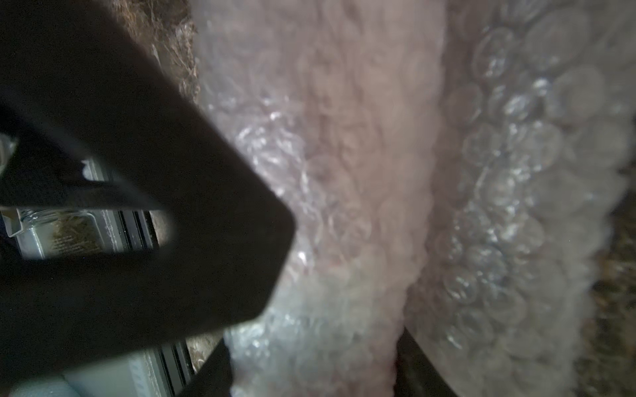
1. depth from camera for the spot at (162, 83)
Its depth is about 28 millimeters.
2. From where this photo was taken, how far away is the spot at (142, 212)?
It's about 195 millimeters away.
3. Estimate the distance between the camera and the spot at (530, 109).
I'd estimate 68 millimeters.
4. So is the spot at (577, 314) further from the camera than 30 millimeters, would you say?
Yes.
